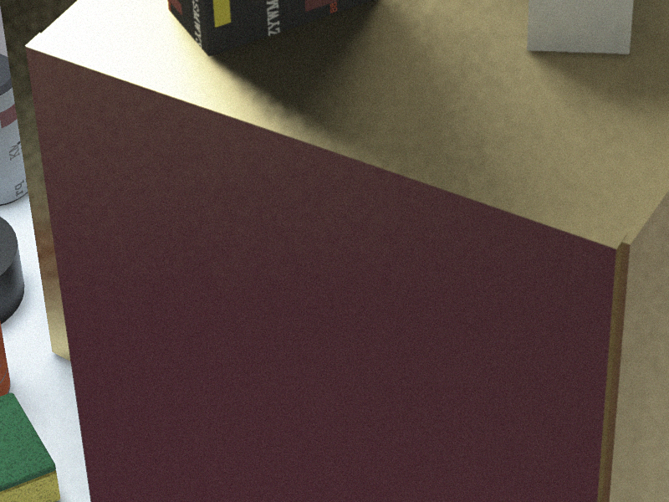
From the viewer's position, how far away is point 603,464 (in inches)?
39.22

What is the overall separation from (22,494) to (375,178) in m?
0.79

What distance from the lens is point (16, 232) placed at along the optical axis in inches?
75.87

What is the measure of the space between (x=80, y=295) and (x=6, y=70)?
2.668 ft

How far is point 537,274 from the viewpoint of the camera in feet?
3.08

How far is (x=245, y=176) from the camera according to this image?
1.00 metres

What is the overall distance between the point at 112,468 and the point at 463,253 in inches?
12.25

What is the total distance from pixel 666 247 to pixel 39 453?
0.82 meters

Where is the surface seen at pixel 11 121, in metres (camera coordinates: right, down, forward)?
(-0.269, -0.107, 1.901)

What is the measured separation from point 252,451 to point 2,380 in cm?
67.8

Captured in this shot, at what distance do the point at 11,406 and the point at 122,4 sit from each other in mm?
730

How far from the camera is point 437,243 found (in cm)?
96.0

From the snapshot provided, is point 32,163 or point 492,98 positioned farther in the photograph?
point 32,163

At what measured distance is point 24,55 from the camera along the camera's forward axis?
5.271ft

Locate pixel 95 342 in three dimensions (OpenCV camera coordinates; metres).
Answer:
(-0.118, 0.045, 1.129)

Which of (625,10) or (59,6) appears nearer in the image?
(625,10)

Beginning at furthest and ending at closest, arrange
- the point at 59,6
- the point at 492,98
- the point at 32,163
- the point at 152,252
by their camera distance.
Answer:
1. the point at 32,163
2. the point at 59,6
3. the point at 152,252
4. the point at 492,98

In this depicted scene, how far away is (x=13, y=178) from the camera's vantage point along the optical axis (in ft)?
6.35

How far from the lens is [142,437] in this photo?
1.16m

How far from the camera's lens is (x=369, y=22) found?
102.7 centimetres

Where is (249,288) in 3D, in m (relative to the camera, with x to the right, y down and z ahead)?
(-0.039, 0.017, 1.042)

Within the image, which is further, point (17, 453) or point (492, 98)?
point (17, 453)

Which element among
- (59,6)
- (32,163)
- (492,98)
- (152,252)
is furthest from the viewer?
(32,163)
